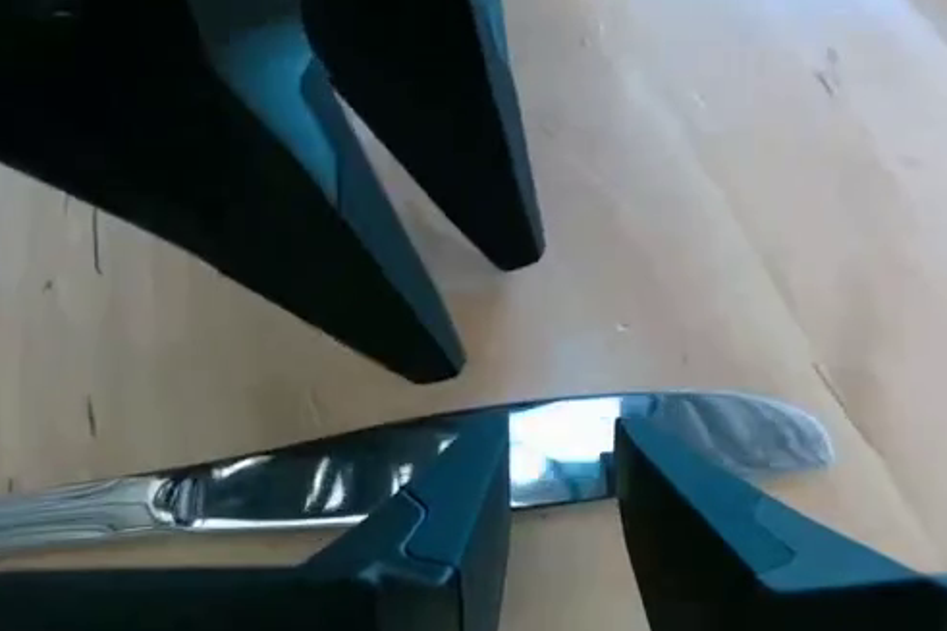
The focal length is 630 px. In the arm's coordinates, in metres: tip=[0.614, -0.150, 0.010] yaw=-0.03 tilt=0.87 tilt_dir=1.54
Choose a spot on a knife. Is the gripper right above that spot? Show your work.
Knife: at (554, 448)
Where the gripper would land: (565, 458)
Gap right in the image: about -0.002 m
Gap up in the image: about 0.002 m
Image right, in the arm's axes = (cos(yaw), sin(yaw)) = (cos(-0.03), sin(-0.03)) = (1.000, -0.030)
Image up, in the arm's axes = (-sin(yaw), cos(yaw)) = (0.030, 1.000)
Move = gap right * image right + gap up * image up = -0.002 * (1.000, -0.030) + 0.002 * (0.030, 1.000) = (-0.002, 0.002) m
New position = tip + move = (0.614, -0.150) + (-0.002, 0.002) = (0.612, -0.148) m
Distance to move = sqrt((-0.002)^2 + 0.002^2) = 0.003 m
Lined up (within 0.02 m)? 0.003 < 0.02, so yes
